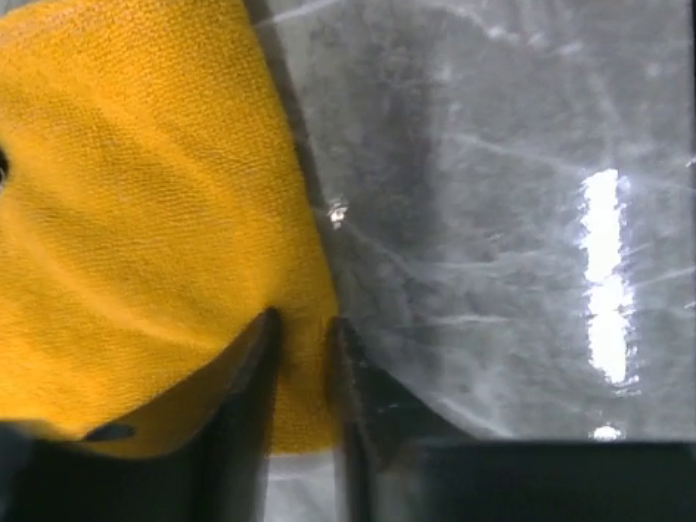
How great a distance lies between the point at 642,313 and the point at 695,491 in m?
0.117

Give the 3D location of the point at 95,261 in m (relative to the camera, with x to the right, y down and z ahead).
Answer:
(-0.067, 0.000, 0.150)

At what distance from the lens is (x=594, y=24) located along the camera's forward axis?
0.414ft

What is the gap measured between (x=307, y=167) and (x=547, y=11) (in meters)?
0.065

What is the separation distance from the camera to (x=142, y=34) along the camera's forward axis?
0.131m

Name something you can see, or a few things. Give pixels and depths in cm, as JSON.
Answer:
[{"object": "yellow cloth", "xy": [80, 229], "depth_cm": 15.0}]

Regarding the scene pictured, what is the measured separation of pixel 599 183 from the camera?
0.133 meters

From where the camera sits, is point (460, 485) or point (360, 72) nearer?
point (460, 485)

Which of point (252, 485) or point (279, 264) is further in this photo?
point (279, 264)

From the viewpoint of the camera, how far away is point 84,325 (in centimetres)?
15.7

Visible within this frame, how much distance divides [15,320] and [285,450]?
8.4 centimetres

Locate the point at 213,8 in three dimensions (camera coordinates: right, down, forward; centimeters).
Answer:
(-3.1, -5.8, 13.1)

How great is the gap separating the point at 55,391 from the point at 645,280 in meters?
0.159

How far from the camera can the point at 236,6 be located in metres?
0.133

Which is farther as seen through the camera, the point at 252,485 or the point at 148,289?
the point at 148,289

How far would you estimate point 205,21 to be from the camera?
13.1 cm

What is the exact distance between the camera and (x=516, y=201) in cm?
13.8

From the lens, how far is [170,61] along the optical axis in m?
0.132
